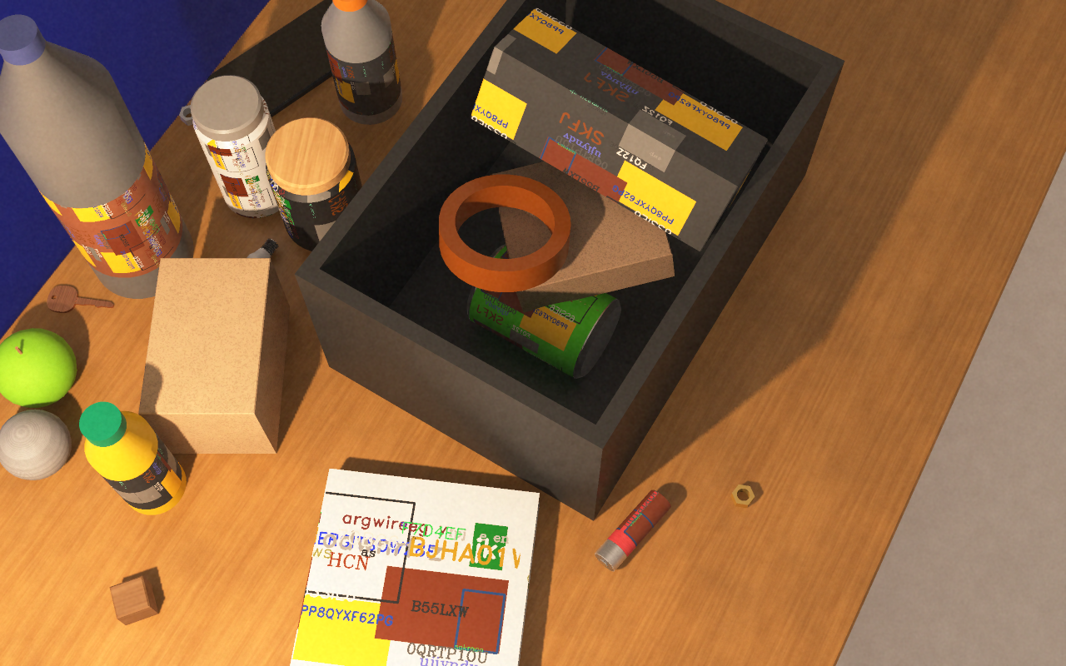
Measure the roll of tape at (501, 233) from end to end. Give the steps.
True size ≈ 9.9 cm
Opposite edges: (439, 233), (570, 233)
Size in pixels = 570 - 439 = 131 px
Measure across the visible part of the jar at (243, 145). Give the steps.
True size ≈ 5.5 cm
Opposite edges: (206, 158), (269, 137)
Size in pixels = √((269 - 206)² + (158 - 137)²) = 66 px
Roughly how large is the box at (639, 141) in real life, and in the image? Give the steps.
True size ≈ 21.0 cm
Opposite edges: (491, 56), (735, 196)
Size in pixels = √((735 - 491)² + (196 - 56)²) = 281 px
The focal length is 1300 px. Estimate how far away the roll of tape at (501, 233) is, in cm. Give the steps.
Distance from the camera = focal length × true size / size in pixels = 1300 × 9.9 / 131 = 98.2 cm
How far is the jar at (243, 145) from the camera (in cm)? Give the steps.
Distance from the camera = focal length × true size / size in pixels = 1300 × 5.5 / 66 = 108.3 cm
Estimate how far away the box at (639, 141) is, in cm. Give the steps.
Distance from the camera = focal length × true size / size in pixels = 1300 × 21.0 / 281 = 97.2 cm
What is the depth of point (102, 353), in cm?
110.9
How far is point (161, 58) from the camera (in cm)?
152.6
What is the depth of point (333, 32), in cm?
110.2
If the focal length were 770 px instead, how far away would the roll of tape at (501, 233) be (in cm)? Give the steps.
Distance from the camera = focal length × true size / size in pixels = 770 × 9.9 / 131 = 58.2 cm
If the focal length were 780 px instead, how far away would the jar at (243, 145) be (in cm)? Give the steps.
Distance from the camera = focal length × true size / size in pixels = 780 × 5.5 / 66 = 65.0 cm
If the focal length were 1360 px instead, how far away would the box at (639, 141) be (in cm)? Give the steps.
Distance from the camera = focal length × true size / size in pixels = 1360 × 21.0 / 281 = 101.6 cm
